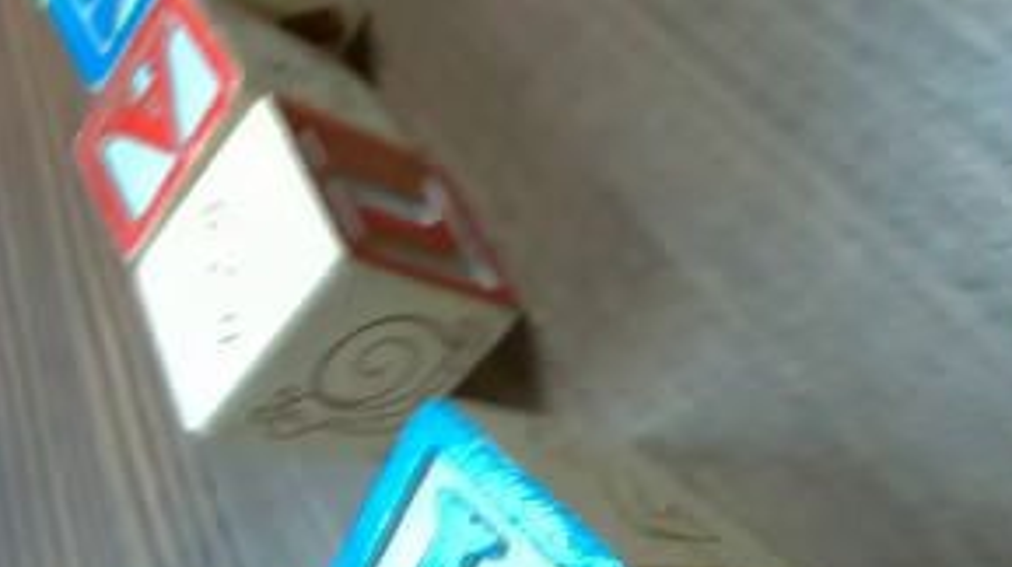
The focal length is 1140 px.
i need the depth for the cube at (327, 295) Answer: 12.2 cm
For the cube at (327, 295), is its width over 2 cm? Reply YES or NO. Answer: YES
